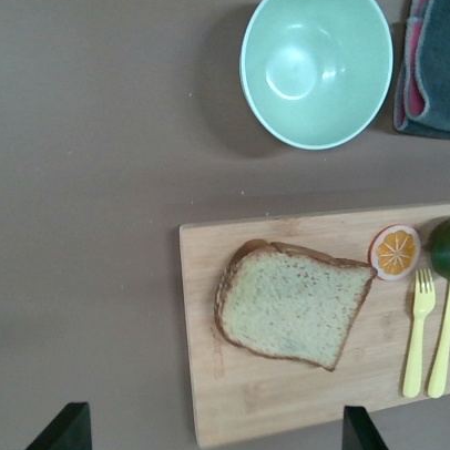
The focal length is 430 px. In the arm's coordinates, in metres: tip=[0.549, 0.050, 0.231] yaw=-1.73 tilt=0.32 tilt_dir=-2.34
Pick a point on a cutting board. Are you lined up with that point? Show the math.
Cutting board: at (249, 396)
Going straight down, the gripper lands at: (164, 252)
Gap right in the picture: about 0.076 m
Gap up in the picture: about -0.160 m
Picture right, in the arm's axes = (cos(yaw), sin(yaw)) = (cos(-1.73), sin(-1.73)) = (-0.159, -0.987)
Picture up, in the arm's axes = (-sin(yaw), cos(yaw)) = (0.987, -0.159)
Move = gap right * picture right + gap up * picture up = 0.076 * (-0.159, -0.987) + (-0.160) * (0.987, -0.159) = (-0.170, -0.050) m
New position = tip + move = (0.549, 0.050) + (-0.170, -0.050) = (0.379, 0.000) m
Length of the move = sqrt((-0.170)^2 + (-0.050)^2) = 0.177 m
Lined up (within 0.02 m)? 0.177 >= 0.02, so no
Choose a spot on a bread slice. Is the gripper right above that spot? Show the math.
Bread slice: at (288, 302)
Going straight down, the gripper lands at: (164, 252)
Gap right in the picture: about 0.109 m
Gap up in the picture: about -0.050 m
Picture right, in the arm's axes = (cos(yaw), sin(yaw)) = (cos(-1.73), sin(-1.73)) = (-0.159, -0.987)
Picture up, in the arm's axes = (-sin(yaw), cos(yaw)) = (0.987, -0.159)
Move = gap right * picture right + gap up * picture up = 0.109 * (-0.159, -0.987) + (-0.050) * (0.987, -0.159) = (-0.067, -0.100) m
New position = tip + move = (0.549, 0.050) + (-0.067, -0.100) = (0.482, -0.050) m
Length of the move = sqrt((-0.067)^2 + (-0.100)^2) = 0.120 m
Lined up (within 0.02 m)? 0.120 >= 0.02, so no
